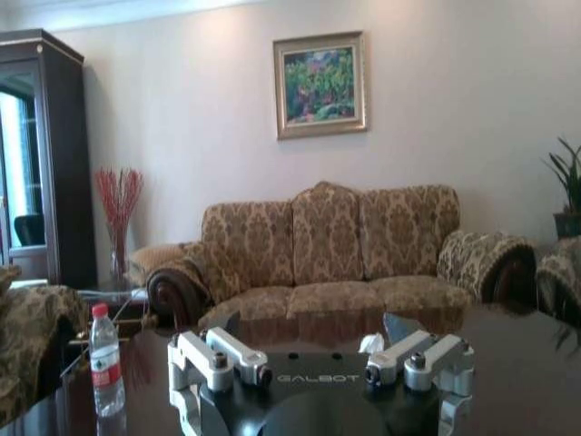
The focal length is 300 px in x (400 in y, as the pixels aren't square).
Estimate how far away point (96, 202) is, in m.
2.76
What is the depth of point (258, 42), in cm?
263.0
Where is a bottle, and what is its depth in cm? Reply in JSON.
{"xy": [107, 386], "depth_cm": 73.2}
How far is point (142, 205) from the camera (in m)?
2.72
